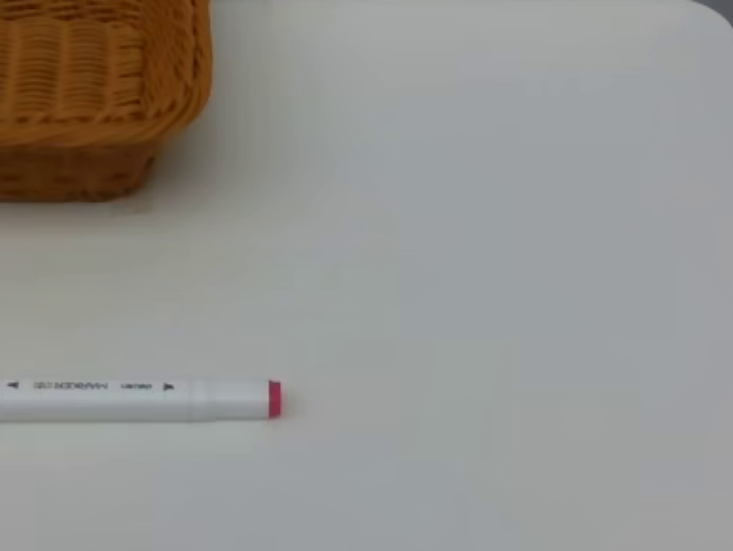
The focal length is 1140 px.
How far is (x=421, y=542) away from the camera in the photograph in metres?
0.425

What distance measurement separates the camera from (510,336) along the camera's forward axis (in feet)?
1.655

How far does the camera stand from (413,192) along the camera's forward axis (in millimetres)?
568

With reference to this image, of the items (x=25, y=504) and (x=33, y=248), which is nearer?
(x=25, y=504)

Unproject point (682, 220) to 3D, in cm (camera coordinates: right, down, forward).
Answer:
(15.1, -2.6, 56.8)

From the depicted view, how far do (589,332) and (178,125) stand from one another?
0.657 ft

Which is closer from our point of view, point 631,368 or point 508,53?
point 631,368

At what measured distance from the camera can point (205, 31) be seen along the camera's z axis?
0.541 m

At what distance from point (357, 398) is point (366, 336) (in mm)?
36

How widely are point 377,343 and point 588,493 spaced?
10.7cm

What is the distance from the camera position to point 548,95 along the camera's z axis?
0.634 m

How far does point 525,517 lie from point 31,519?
0.610 ft

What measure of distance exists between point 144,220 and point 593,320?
0.694 ft

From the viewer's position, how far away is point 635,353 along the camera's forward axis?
1.651 feet

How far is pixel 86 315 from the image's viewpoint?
492mm

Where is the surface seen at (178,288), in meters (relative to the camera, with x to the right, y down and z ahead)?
(-0.084, 0.006, 0.508)

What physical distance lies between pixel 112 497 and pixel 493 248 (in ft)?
0.712

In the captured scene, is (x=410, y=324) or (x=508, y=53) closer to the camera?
(x=410, y=324)

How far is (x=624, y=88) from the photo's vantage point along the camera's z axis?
64.3 centimetres

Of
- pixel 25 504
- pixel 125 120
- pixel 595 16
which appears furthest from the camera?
pixel 595 16

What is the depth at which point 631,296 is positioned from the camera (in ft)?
1.732

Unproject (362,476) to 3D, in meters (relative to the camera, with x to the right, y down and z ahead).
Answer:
(-0.001, 0.078, 0.444)

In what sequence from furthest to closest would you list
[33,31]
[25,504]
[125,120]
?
1. [33,31]
2. [125,120]
3. [25,504]
